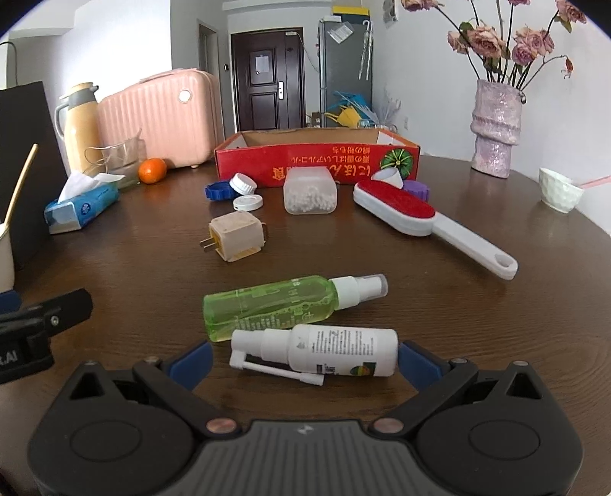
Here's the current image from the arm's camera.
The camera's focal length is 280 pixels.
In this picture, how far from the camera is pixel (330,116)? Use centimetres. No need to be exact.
around 262 centimetres
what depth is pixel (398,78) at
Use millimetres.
around 1713 millimetres
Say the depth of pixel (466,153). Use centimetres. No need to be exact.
around 102 centimetres
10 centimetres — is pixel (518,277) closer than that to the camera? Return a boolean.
false
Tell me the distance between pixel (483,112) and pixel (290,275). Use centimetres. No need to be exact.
around 63 centimetres
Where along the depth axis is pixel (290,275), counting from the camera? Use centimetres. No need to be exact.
around 25 centimetres
